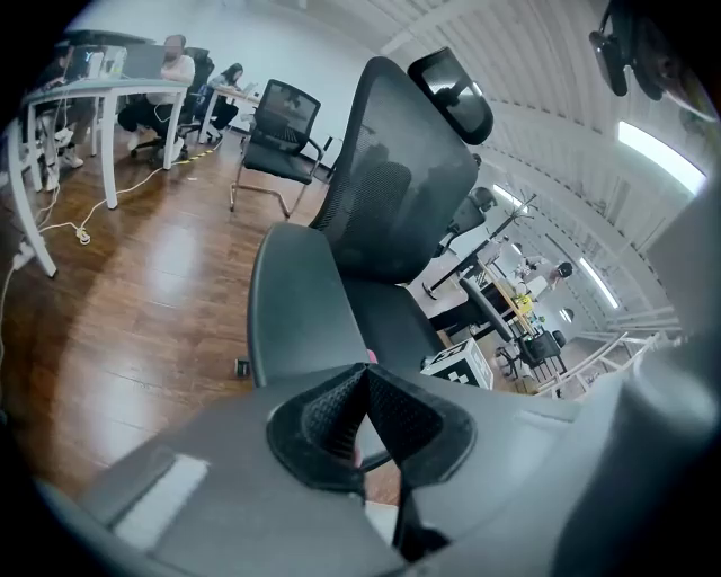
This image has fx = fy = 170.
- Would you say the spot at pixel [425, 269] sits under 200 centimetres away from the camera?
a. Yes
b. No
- b.
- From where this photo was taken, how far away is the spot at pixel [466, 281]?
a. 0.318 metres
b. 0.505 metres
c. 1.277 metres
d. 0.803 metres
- b.
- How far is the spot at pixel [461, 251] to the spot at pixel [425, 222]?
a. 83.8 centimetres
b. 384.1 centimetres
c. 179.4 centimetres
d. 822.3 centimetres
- b.
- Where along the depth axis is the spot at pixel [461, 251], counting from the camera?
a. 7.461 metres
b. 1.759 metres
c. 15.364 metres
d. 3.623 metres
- d.
